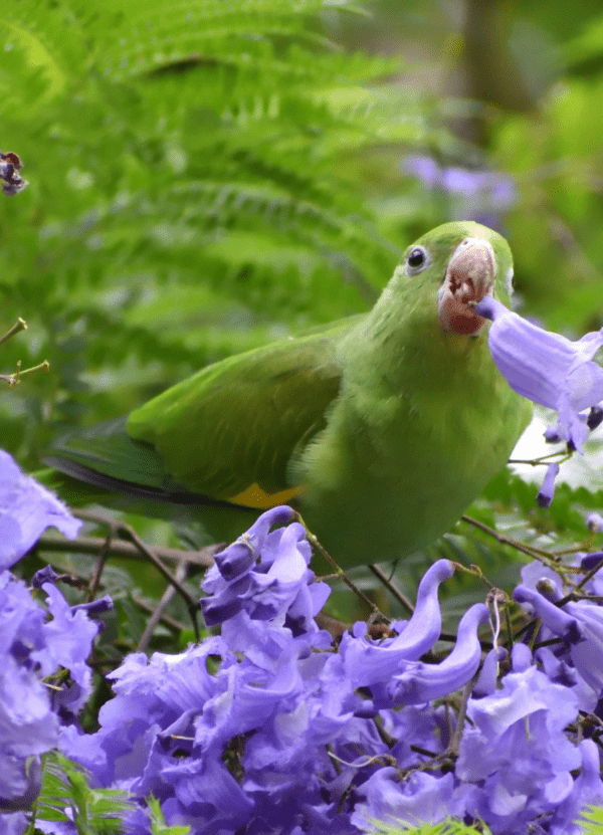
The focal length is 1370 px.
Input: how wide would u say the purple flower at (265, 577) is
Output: about 3.0 cm
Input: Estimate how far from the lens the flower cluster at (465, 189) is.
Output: about 95.0 cm
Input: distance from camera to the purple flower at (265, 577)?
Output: about 36.9 cm
